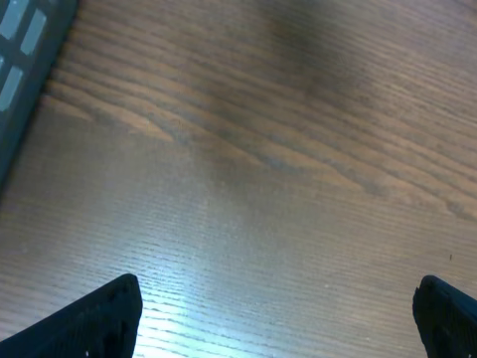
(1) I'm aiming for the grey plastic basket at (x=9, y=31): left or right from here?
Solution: left
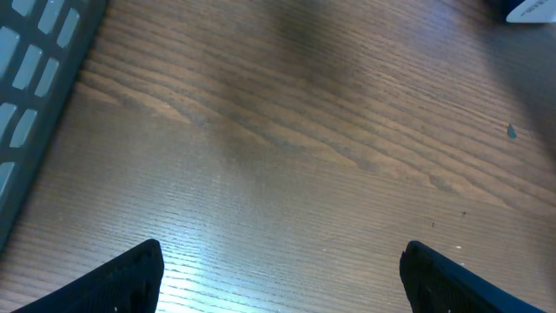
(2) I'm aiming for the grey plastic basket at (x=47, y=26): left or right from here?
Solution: left
